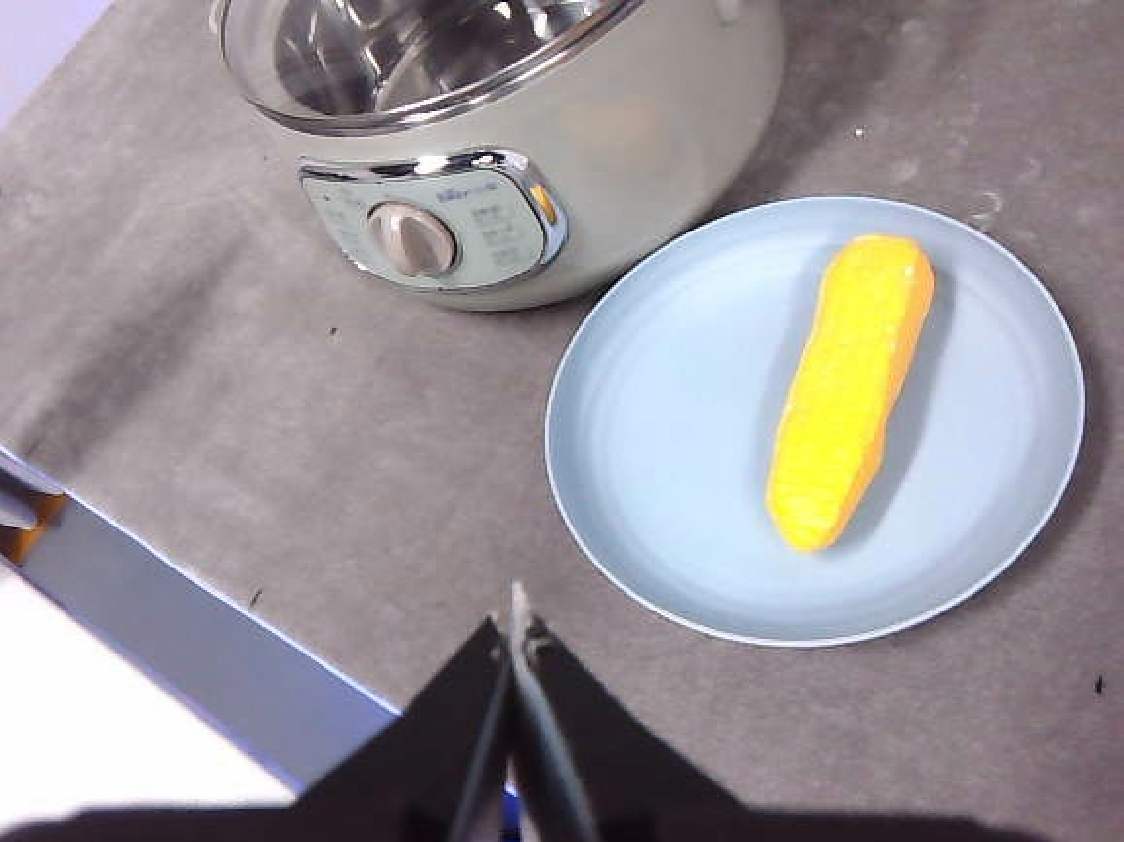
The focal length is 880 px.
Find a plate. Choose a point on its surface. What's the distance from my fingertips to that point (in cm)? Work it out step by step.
Where the fingertips would meet: at (513, 635), depth ≈ 13.4 cm
Plate: at (655, 467), depth ≈ 37.4 cm
Ahead = object depth - fingertip depth = 37.4 - 13.4 = 24.0 cm
Right of the fingertips ≈ 6.0 cm
Down from the fingertips ≈ -2.5 cm
Straight-line distance = √(ahead² + right² + down²) = √(24.0² + 6.0² + (-2.5)²) = 24.9 cm
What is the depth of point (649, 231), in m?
0.394
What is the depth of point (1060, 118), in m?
0.387
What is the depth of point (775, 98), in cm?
41.0
